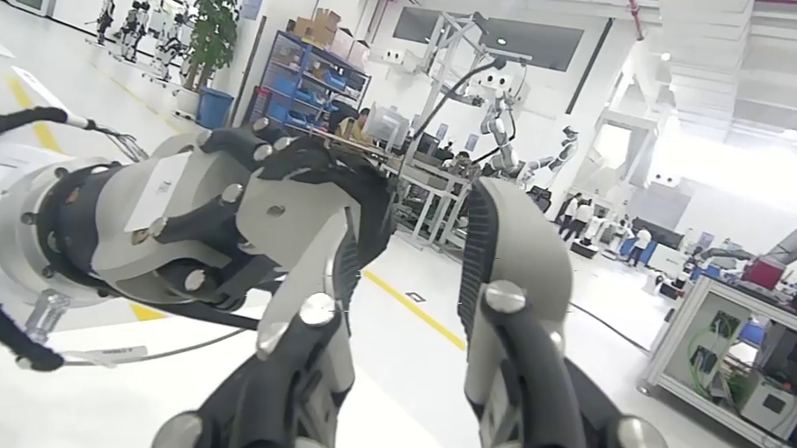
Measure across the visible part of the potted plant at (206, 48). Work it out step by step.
Physical span ≈ 56.4 cm
Opposite edges: (188, 44), (233, 54)
Span in pixels = √((233 − 188)² + (54 − 44)²) = 46 px
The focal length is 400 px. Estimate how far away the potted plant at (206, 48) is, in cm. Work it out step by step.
Depth = focal length × physical span / span in pixels = 400 × 56.4 / 46 = 490.4 cm
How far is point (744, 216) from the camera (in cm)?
588.8
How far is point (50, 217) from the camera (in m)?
0.176
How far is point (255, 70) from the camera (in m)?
4.800
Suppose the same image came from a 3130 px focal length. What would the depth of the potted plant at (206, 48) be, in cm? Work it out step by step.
Depth = focal length × physical span / span in pixels = 3130 × 56.4 / 46 = 3837.7 cm
